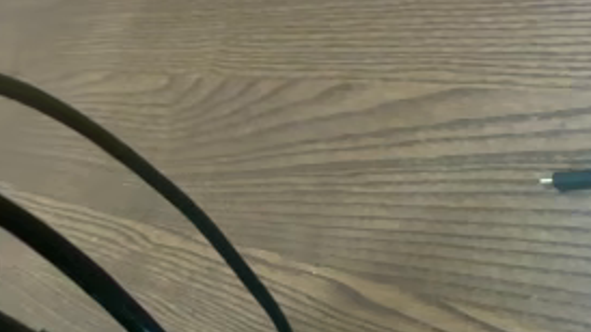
**Question:** I want to know how far point (581,274) is from the camera.
**Answer:** It's 338 millimetres away.

**Question:** quick q: point (307,76) under 400 millimetres from the cam?
**Answer:** No

**Question:** At what distance from the camera does point (389,160) appear?
**Answer:** It's 425 millimetres away.

**Question:** What's the range from the camera to point (171,298)?
**Answer:** Roughly 504 millimetres from the viewpoint.

**Question:** Camera distance of point (313,287)?
**Answer:** Point (313,287) sits about 430 millimetres away.

